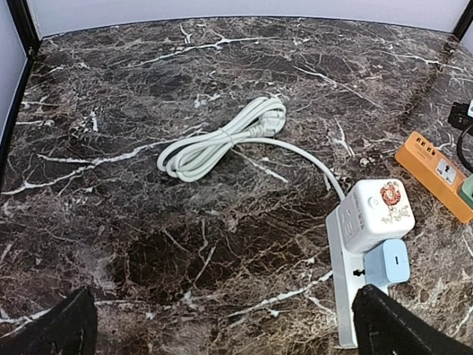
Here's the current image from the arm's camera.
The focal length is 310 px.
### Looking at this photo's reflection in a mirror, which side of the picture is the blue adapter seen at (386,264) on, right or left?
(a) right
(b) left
b

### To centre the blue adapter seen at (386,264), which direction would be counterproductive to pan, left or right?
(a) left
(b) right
a

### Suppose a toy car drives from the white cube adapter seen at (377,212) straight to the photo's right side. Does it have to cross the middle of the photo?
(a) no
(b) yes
a

